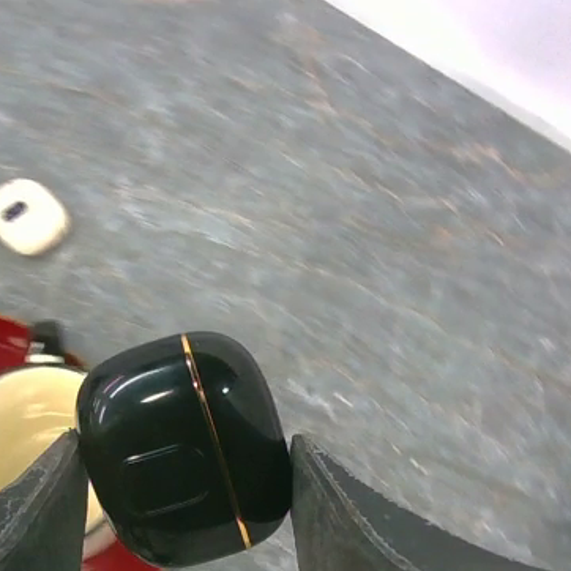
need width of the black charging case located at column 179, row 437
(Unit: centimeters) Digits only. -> 4.3
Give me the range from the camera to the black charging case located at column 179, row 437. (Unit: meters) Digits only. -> 0.131
